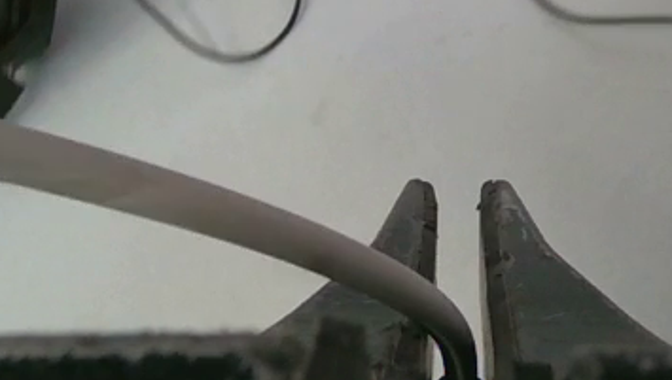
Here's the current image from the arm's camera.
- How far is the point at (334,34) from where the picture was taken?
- 36.1cm
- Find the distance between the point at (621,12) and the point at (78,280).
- 23.9cm
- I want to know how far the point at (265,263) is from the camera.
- 30.1cm
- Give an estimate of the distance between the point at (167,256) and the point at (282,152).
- 5.8cm
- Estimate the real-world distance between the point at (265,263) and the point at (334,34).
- 11.4cm
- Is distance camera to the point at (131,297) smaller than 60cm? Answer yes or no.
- yes
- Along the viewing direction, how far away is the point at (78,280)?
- 31.7cm
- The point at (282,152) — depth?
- 33.0cm
